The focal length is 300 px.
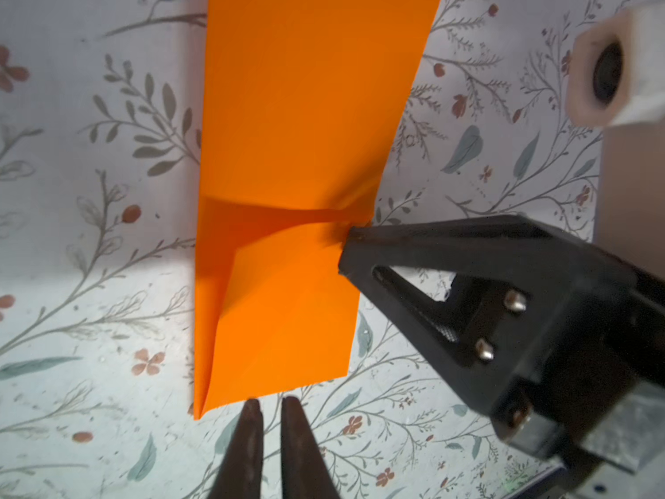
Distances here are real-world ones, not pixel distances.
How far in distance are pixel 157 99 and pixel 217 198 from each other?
4.1cm

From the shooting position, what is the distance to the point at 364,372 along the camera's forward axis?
20.5 cm

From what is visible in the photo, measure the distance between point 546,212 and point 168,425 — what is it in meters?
0.295

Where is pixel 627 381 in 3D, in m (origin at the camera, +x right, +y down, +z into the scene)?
(0.084, 0.036, 0.106)

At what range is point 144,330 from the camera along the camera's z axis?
0.119 metres

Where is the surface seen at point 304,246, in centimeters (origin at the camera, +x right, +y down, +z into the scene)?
(-1.6, -0.2, 14.9)

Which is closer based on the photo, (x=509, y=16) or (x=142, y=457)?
(x=142, y=457)

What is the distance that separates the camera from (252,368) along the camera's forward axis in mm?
154

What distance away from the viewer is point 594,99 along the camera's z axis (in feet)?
0.435

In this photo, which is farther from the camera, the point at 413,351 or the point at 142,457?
the point at 413,351

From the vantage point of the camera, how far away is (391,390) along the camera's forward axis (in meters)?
0.225

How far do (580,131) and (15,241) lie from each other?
0.344m

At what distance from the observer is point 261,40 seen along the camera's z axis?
0.113 metres

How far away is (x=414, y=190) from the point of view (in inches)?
7.22

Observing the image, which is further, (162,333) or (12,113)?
(162,333)

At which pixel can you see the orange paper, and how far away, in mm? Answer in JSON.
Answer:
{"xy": [289, 119], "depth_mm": 128}

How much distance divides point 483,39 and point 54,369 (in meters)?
0.260

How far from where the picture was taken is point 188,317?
0.128 meters
